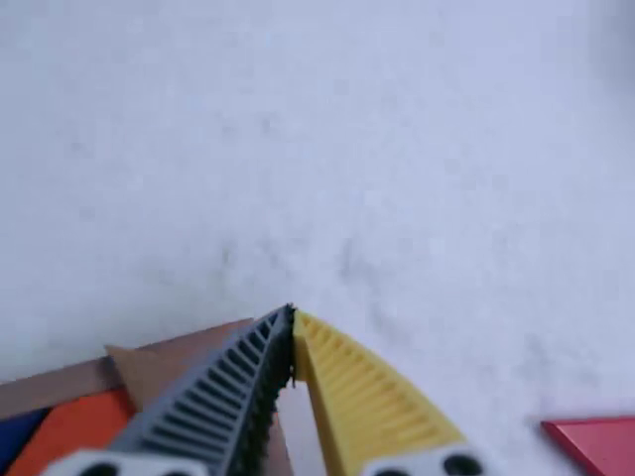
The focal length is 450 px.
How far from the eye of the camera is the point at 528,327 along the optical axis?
0.184 m

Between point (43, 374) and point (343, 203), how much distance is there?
0.383 ft

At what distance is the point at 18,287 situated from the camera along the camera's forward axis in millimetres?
145

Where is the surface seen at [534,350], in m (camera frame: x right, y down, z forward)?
(0.088, 0.045, 0.182)

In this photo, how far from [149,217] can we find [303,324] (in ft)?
0.254

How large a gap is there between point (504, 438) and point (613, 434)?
0.143 feet

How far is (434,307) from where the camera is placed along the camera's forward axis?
0.177m

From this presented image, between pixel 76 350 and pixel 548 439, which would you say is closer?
pixel 76 350

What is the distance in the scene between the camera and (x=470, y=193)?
0.644ft

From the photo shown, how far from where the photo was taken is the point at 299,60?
19.5 centimetres

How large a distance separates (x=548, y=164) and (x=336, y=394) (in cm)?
17.2

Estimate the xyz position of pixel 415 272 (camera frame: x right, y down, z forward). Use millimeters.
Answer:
(39, 13, 179)

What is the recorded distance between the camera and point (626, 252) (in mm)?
208

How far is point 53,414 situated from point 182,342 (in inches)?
1.57

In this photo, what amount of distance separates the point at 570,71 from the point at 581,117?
0.086ft

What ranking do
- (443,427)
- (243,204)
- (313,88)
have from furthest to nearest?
(313,88) > (243,204) > (443,427)

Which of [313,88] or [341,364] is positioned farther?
[313,88]

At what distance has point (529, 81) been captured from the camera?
223 mm

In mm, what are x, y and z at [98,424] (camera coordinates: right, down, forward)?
(-64, 55, 132)

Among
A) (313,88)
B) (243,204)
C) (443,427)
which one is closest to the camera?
(443,427)

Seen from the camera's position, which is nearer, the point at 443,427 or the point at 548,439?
the point at 443,427

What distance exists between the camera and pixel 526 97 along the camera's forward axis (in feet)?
0.721

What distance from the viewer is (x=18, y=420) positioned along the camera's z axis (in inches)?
5.01
